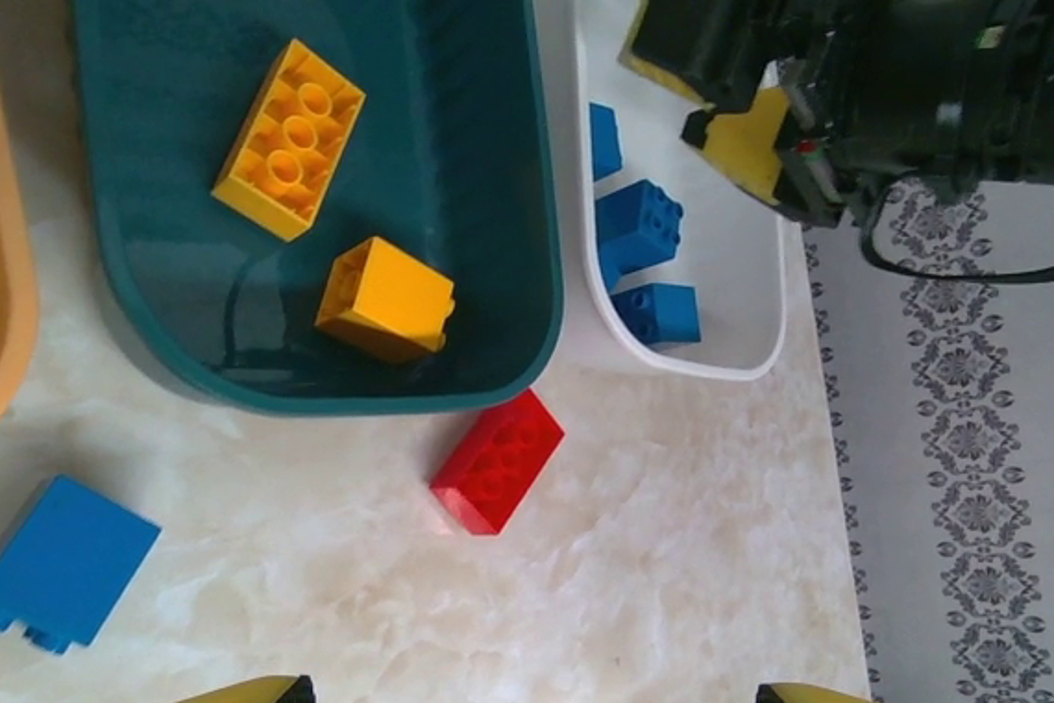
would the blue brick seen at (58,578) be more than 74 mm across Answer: no
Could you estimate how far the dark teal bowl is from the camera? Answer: 324 mm
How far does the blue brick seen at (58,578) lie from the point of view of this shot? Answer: 198 mm
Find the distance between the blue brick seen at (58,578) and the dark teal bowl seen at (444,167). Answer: 224 mm
